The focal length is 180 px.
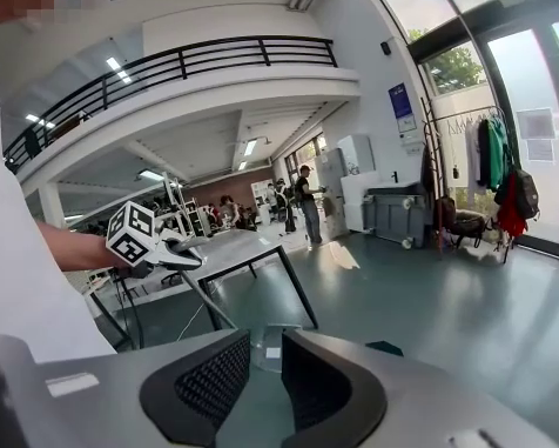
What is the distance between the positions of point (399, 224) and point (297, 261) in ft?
5.042

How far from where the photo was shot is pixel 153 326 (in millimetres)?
1553

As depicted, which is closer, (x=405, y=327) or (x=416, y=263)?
(x=405, y=327)

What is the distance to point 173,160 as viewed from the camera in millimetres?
3956

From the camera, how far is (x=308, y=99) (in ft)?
8.349

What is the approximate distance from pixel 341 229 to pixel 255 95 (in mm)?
2825

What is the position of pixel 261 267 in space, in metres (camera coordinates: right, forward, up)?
(-0.274, 2.612, -0.656)

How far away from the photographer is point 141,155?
2701mm

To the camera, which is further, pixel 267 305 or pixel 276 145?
pixel 276 145

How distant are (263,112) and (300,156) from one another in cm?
192.6

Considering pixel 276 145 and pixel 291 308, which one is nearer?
pixel 291 308

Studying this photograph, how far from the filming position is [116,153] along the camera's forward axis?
2.473 m

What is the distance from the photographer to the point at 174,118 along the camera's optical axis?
1935 mm

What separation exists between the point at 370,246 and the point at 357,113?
234.0 cm

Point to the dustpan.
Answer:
(264,352)

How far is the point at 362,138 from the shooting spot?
2827 millimetres

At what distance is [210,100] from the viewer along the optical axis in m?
2.025

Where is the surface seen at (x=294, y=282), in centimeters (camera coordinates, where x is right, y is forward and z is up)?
(10.2, 114.4, -39.2)
